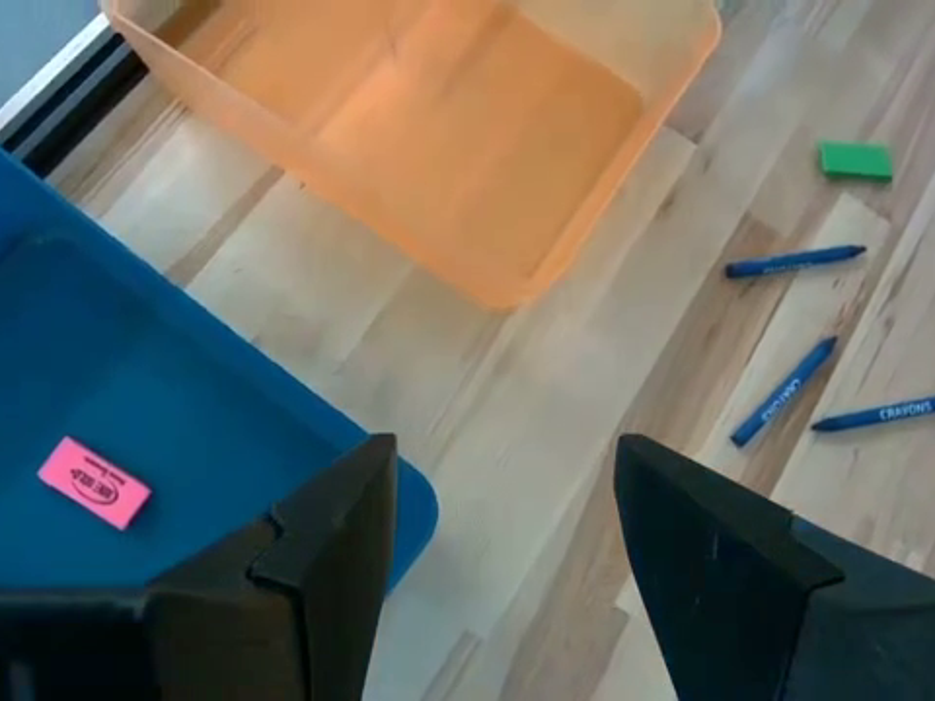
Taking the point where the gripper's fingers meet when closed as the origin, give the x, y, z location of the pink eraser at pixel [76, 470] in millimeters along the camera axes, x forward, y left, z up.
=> (178, 186, -33)
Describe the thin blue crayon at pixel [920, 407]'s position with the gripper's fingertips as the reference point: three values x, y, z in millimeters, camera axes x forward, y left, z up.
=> (235, -244, -9)
